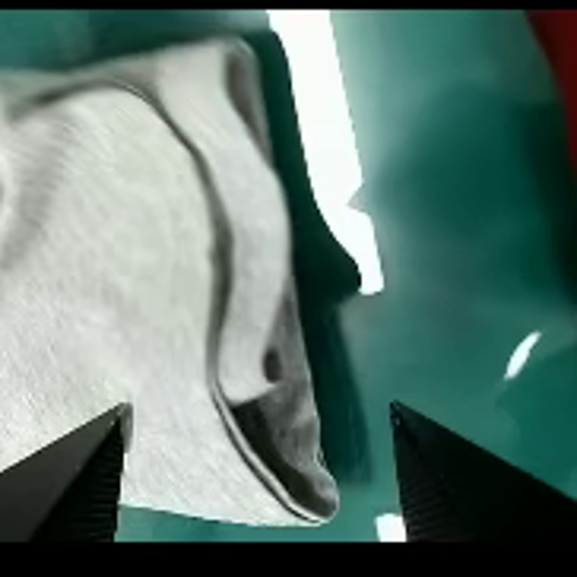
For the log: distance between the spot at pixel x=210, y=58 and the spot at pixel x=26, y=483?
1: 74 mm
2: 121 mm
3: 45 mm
2
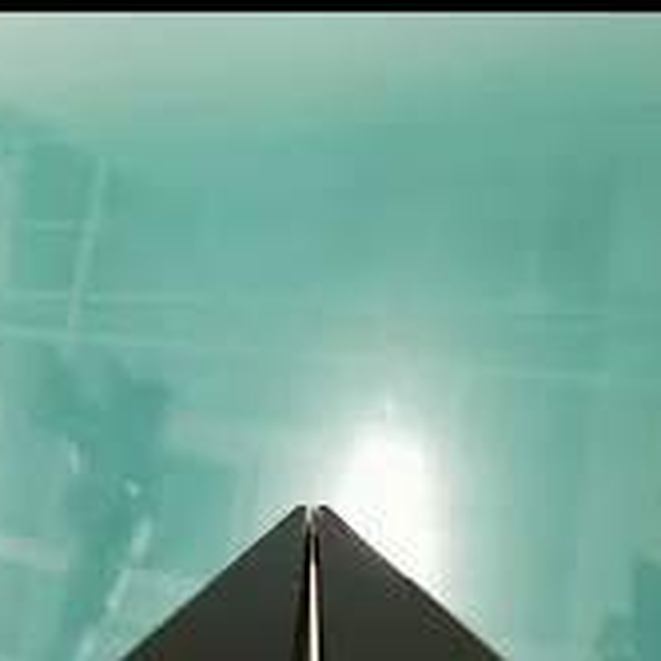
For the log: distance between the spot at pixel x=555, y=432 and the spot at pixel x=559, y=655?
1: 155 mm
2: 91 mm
2
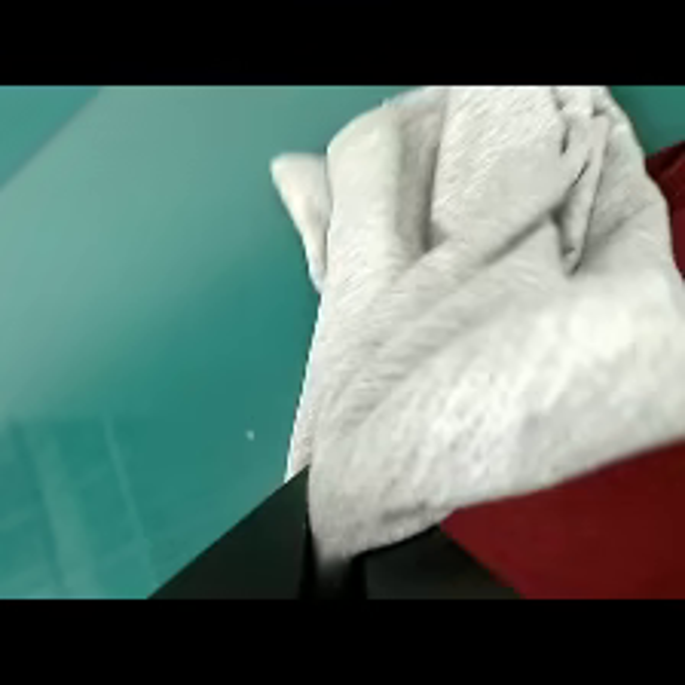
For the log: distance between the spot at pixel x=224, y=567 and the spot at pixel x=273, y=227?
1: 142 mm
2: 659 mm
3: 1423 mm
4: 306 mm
4
